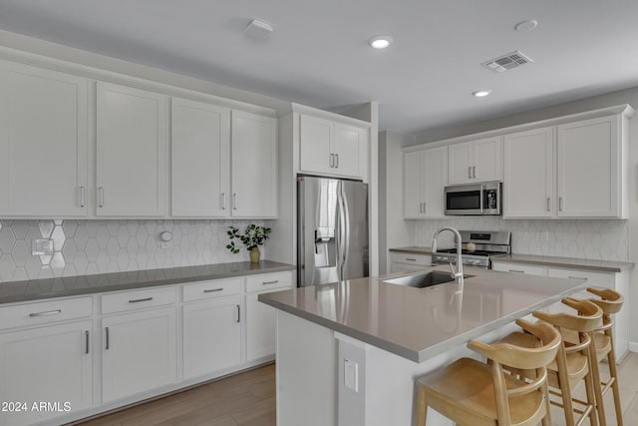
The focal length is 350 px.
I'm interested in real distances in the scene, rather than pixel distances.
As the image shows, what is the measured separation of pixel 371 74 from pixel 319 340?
2471 mm

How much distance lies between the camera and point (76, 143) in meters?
2.53

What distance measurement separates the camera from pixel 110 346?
243cm

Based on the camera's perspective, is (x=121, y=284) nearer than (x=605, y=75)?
Yes

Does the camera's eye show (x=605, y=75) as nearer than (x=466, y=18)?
No

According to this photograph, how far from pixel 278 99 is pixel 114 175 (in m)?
1.90

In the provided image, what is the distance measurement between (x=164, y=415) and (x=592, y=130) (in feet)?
15.0

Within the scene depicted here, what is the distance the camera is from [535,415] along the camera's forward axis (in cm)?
138

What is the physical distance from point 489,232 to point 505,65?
2305 mm

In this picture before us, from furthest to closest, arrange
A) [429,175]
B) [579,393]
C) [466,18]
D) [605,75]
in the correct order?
[429,175]
[605,75]
[579,393]
[466,18]

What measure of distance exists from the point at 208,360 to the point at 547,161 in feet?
12.9

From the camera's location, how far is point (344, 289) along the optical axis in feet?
7.01

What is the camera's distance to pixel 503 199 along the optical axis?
4191 millimetres

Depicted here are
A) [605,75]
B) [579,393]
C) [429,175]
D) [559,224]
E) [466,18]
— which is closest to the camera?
[466,18]

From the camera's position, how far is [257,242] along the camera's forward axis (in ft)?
11.9

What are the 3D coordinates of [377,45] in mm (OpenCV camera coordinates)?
(439, -1261, 2633)

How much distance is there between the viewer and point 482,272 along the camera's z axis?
2768 millimetres

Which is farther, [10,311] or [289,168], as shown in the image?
[289,168]

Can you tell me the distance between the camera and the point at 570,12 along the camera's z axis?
221 centimetres

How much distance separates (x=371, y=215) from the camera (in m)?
3.95

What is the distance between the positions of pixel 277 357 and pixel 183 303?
1163 mm

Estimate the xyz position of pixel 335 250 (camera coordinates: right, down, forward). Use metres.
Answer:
(0.17, 0.39, 3.57)

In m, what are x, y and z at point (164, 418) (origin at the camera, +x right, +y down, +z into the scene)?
(-1.06, 1.41, 2.41)
